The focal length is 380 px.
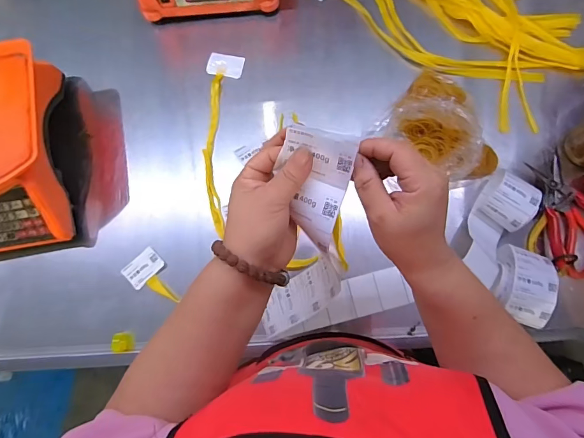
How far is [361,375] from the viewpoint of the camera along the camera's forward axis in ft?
1.016

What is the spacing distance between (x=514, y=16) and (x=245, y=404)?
752 millimetres

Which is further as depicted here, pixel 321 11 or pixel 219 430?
pixel 321 11

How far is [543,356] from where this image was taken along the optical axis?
35.5 centimetres

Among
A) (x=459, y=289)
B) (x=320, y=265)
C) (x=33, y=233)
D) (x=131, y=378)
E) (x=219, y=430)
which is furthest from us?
(x=33, y=233)

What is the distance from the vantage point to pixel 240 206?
1.063 ft

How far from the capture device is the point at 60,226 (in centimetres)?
59.7

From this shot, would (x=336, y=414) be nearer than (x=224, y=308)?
Yes

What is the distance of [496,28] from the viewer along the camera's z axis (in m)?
0.631

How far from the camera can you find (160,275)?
2.016ft

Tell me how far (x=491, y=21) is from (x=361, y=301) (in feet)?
1.738

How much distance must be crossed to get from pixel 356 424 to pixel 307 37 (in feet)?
2.041

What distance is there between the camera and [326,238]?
0.327 meters

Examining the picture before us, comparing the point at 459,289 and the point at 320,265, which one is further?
the point at 320,265

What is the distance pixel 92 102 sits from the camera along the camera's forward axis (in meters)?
0.708

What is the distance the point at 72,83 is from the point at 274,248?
0.584 metres

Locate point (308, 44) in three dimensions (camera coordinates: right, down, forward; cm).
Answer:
(3.0, -30.8, 66.3)

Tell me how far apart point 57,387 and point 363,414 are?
67.87 inches

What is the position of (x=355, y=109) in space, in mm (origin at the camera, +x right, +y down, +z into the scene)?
(104, -179, 607)

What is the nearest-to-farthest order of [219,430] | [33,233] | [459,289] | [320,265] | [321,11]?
[219,430] < [459,289] < [320,265] < [33,233] < [321,11]

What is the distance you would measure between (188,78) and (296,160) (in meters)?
0.447

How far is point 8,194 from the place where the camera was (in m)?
0.564

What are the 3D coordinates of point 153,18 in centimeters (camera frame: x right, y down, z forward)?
(-24.4, -35.3, 67.5)
